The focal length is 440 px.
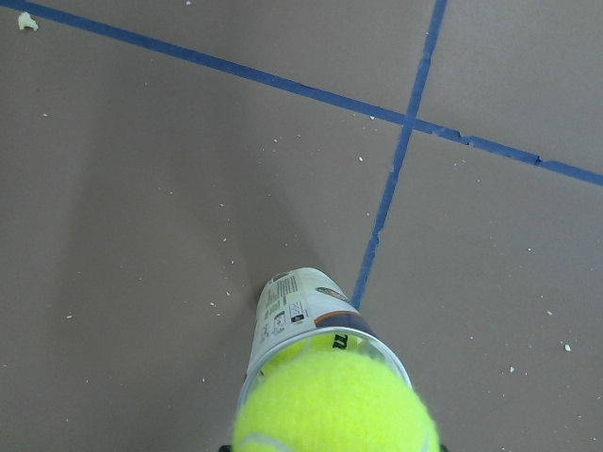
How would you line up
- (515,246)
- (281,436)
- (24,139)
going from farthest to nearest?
(515,246) > (24,139) > (281,436)

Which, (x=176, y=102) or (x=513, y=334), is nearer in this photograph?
(x=176, y=102)

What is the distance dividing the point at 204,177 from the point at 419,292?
8.69 inches

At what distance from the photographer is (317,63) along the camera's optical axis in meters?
0.387

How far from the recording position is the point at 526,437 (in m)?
0.418

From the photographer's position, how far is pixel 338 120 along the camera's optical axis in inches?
15.39

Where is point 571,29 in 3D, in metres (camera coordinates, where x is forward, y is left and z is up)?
(0.400, -0.247, 0.183)

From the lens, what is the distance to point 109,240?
384 mm

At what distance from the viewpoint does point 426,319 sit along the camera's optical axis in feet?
1.331

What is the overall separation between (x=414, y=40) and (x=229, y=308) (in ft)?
0.957

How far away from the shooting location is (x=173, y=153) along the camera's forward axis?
1.258ft

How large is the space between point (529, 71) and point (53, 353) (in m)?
0.497

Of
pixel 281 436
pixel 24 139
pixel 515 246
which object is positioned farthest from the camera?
pixel 515 246

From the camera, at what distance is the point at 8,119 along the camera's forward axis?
374 mm

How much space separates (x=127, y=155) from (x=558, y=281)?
16.12 inches

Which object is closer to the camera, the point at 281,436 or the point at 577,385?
the point at 281,436

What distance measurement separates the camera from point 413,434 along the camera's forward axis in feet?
0.453

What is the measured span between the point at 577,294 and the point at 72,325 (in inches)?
18.28

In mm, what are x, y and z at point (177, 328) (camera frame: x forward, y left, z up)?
(392, 111, -89)

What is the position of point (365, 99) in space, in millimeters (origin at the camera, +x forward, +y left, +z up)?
(391, -56, 116)

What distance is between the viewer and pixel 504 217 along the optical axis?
1.328 ft

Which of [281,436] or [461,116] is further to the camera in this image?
[461,116]

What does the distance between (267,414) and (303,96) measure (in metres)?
0.301
